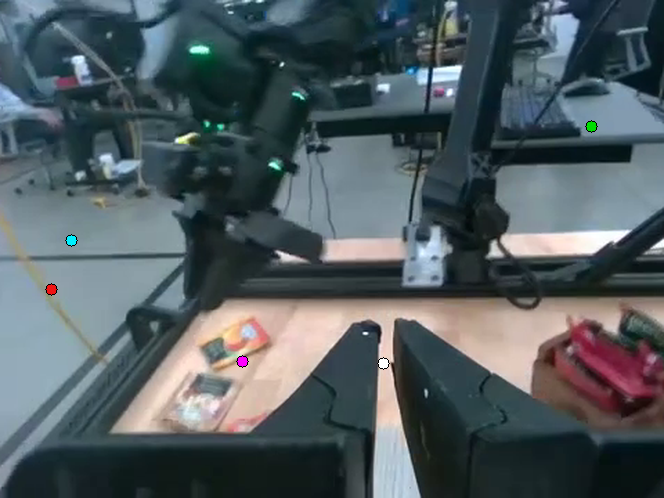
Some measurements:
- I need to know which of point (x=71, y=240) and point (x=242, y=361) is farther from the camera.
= point (x=71, y=240)
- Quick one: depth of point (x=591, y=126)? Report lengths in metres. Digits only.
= 0.958
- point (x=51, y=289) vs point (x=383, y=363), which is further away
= point (x=51, y=289)
